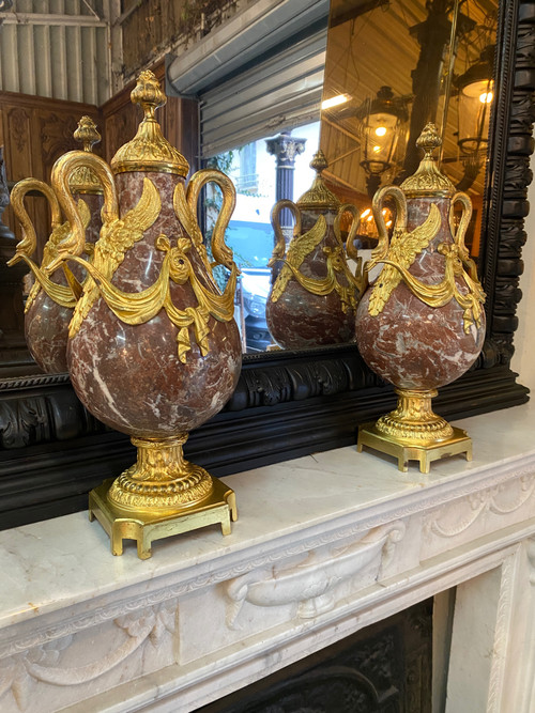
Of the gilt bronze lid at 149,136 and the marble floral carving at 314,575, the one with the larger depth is the marble floral carving.
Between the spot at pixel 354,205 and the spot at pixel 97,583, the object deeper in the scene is the spot at pixel 354,205.
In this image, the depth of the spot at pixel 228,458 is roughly one hundred seven centimetres.
